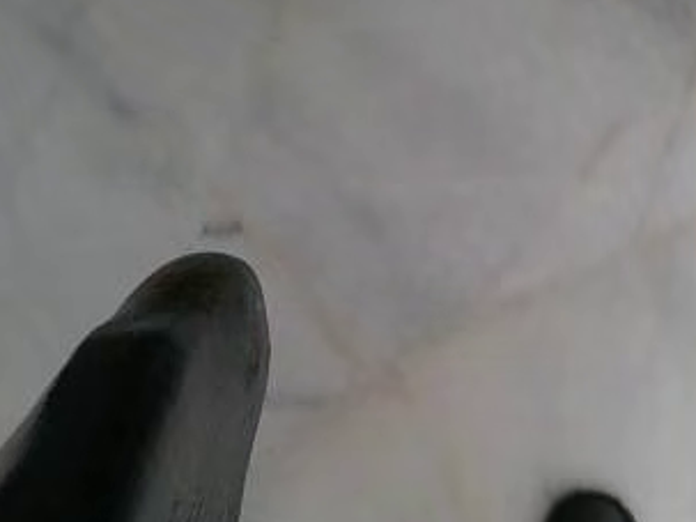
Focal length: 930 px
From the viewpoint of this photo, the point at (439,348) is 65.9 centimeters away.
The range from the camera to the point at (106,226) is 73.4 centimeters.
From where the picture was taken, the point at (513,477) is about 63.9 centimeters away.
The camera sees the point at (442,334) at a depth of 66.0 centimeters.
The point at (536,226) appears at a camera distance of 65.0 centimeters.
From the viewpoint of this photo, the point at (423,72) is 68.0 centimeters away.
